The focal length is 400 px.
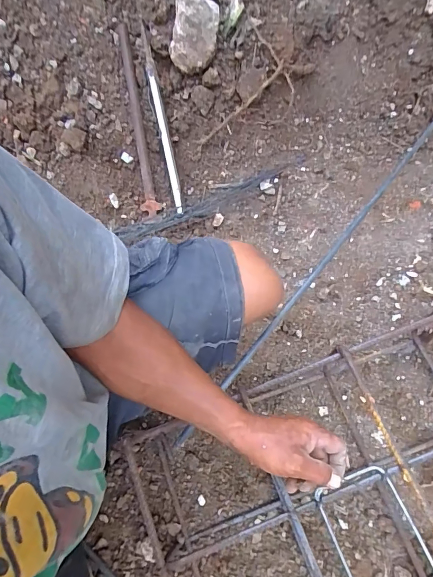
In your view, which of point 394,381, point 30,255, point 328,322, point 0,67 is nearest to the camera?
point 30,255

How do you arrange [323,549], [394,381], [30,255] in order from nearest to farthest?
[30,255]
[323,549]
[394,381]

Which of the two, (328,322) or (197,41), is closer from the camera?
(328,322)

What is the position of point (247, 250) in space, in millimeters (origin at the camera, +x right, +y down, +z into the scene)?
(38, -47, 484)

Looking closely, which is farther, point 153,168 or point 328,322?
point 153,168

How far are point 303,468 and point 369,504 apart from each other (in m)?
0.275

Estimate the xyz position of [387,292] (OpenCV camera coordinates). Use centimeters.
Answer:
(32.1, 0.8, 74.7)

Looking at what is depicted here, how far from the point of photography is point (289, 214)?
87.8 cm

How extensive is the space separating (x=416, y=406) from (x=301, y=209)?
45.4cm

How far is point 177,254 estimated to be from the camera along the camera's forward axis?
1.533 ft

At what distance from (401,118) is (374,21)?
0.726ft

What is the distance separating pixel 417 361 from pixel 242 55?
73.6cm

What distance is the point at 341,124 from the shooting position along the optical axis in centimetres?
95.5

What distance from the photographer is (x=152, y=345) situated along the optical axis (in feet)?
1.332

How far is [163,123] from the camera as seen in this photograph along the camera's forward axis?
903 millimetres

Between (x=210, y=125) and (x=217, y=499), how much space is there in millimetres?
776

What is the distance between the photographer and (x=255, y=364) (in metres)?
0.709

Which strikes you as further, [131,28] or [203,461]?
[131,28]

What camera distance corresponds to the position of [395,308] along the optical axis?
722mm

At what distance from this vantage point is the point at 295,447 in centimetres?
41.0

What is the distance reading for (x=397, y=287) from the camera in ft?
2.452

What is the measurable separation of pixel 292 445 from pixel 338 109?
82.4 centimetres

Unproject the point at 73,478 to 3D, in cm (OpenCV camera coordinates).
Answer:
(-13.4, 17.8, 36.4)
